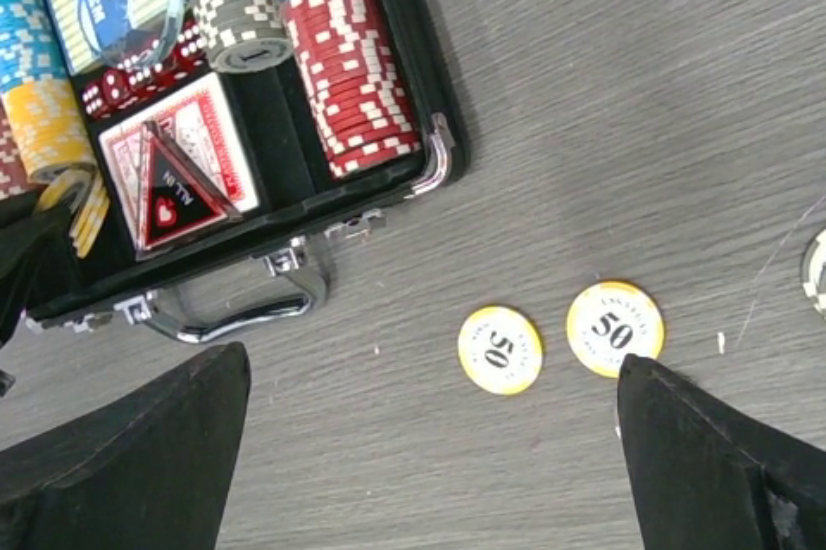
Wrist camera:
(1) Would a 20 centimetres advance of the TCP along its approach vector fall short of the white chip at pixel (613, 323)? Yes or no?
Solution: No.
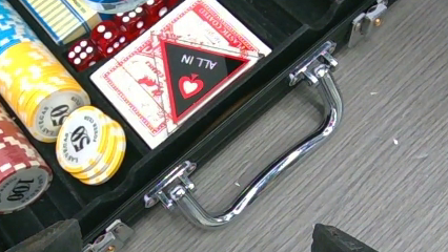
(2) Would a 10 centimetres advance of the TCP along its approach vector fall short of the case handle at pixel (170, 193)? Yes or no?
Solution: No.
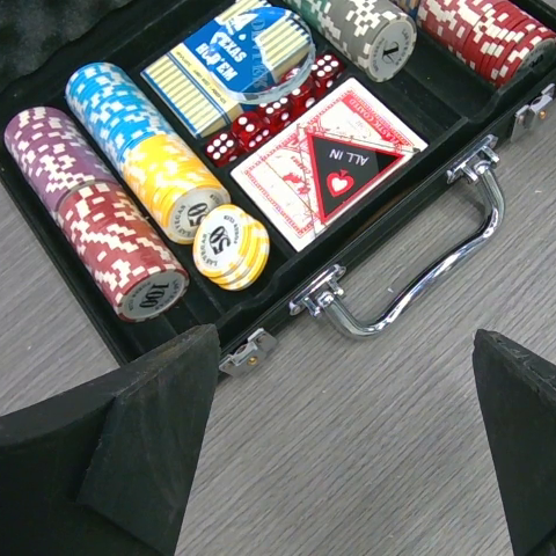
(3) Would a 5 centimetres advance of the TCP along its approach vector fall short of the case handle at pixel (321, 298)? Yes or no?
Solution: Yes.
